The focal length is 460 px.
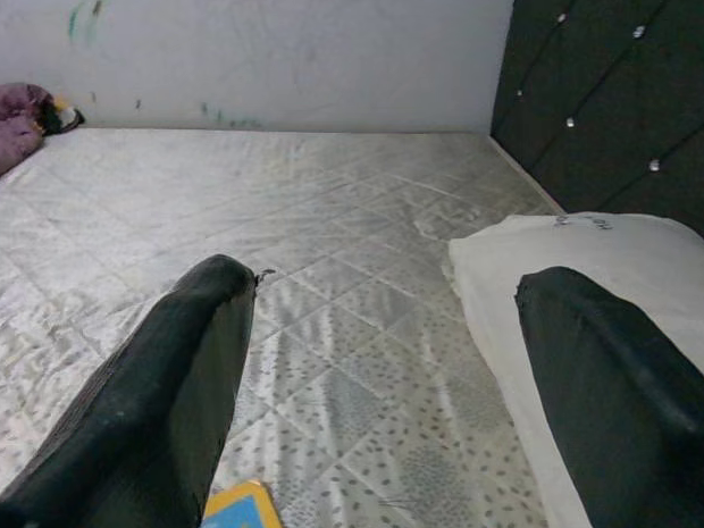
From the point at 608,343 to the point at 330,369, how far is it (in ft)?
1.776

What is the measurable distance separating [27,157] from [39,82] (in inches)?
11.55

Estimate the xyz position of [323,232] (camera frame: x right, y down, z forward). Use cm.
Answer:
(-5.4, -6.1, 88.4)

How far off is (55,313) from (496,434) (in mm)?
617

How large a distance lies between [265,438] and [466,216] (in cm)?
63.5

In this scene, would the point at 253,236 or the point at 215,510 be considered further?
the point at 253,236

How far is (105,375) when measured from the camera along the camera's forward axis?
0.204ft

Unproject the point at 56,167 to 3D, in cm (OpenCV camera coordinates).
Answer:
(-69.0, -22.5, 107.8)

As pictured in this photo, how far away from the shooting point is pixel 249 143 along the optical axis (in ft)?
4.124

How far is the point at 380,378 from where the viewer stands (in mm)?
587

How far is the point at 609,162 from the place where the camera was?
33.14 inches

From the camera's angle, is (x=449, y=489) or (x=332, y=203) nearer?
(x=449, y=489)

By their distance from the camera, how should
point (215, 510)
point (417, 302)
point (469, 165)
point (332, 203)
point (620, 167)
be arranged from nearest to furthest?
point (215, 510) → point (417, 302) → point (620, 167) → point (332, 203) → point (469, 165)

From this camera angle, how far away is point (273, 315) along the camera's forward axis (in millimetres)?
678

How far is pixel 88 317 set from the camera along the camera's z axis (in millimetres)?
659

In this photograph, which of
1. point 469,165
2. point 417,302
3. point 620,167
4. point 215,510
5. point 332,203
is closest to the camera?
point 215,510

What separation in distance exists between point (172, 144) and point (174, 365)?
1.297 metres

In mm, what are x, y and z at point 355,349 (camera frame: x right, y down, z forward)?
(6, 115, 629)

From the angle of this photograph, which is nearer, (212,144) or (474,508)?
(474,508)

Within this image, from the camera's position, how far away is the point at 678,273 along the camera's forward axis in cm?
50.9

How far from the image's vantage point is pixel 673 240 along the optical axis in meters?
0.586

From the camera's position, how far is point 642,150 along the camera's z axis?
0.761 meters

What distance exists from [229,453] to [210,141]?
0.973 m
